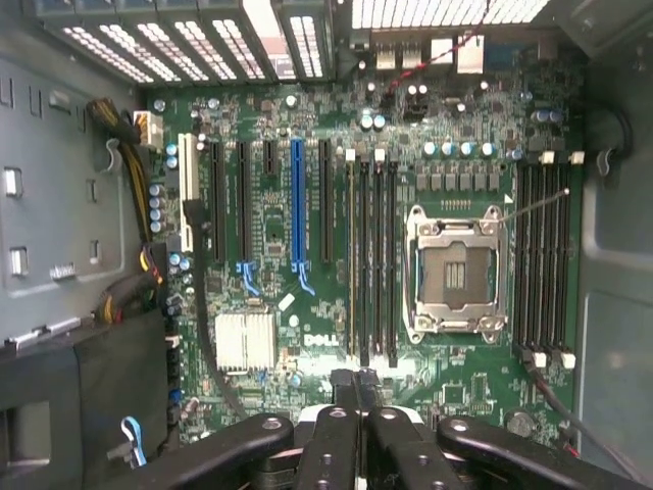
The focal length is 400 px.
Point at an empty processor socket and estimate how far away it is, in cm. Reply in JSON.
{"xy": [454, 270], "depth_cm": 29.7}
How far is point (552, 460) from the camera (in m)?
0.087
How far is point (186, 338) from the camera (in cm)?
31.6
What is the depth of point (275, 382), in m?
0.312
